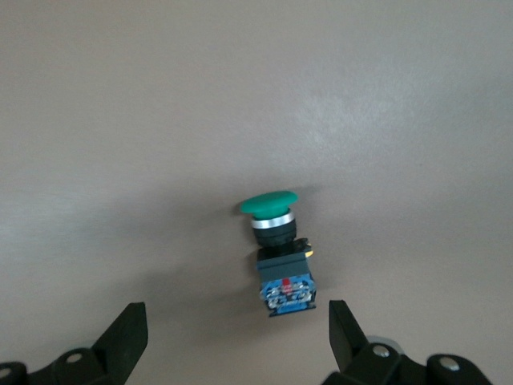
distance from camera to the button at [280, 252]: 19.8 cm
the button at [280, 252] side-to-side offset: 2.5 cm right
